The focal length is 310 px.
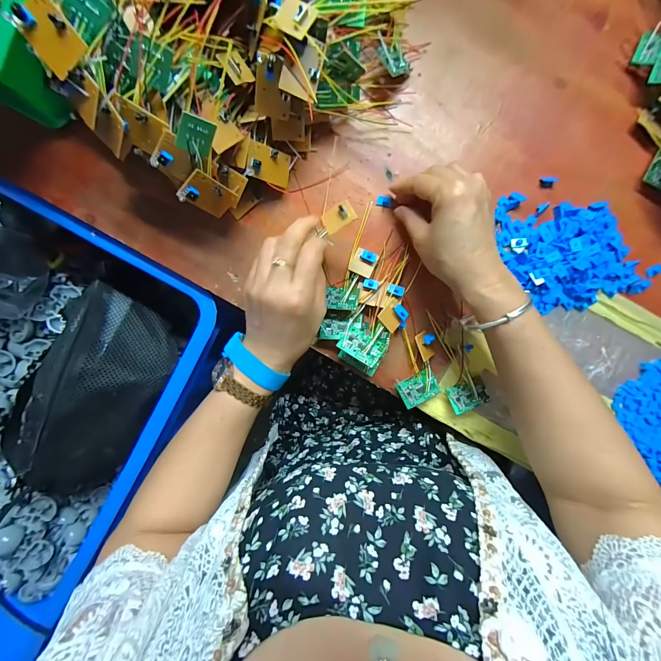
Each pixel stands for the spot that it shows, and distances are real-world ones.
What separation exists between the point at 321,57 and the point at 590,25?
29.8 centimetres

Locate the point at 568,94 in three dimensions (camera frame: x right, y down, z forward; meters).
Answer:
(0.252, -0.249, 0.331)

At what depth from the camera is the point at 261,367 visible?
0.293 m

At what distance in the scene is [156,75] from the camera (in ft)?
0.793

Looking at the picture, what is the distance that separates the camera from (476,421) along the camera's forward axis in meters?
0.360

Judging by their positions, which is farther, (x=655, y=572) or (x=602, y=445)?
(x=602, y=445)

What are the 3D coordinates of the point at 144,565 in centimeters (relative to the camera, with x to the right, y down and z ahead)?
(-14.8, 18.7, 24.9)

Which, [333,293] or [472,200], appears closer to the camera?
[472,200]

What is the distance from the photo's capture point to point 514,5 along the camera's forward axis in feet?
1.067

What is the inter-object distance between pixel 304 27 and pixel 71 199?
292mm

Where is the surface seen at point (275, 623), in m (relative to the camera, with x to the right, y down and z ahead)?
(-0.030, 0.161, 0.172)

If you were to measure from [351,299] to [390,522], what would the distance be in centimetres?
20.0

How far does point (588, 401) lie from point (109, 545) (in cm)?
43.3

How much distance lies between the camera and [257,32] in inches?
10.32

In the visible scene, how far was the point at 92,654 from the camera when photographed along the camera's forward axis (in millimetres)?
174

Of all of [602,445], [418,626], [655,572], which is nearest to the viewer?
[418,626]

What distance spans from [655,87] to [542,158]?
4.91 inches

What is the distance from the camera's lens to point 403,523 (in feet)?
0.714

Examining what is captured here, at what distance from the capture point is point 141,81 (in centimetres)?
23.7

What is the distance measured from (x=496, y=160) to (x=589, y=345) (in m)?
0.229

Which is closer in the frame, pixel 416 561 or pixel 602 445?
pixel 416 561

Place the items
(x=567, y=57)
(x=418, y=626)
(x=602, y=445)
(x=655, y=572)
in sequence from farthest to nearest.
1. (x=567, y=57)
2. (x=602, y=445)
3. (x=655, y=572)
4. (x=418, y=626)

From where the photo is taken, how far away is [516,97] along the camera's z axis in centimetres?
33.2
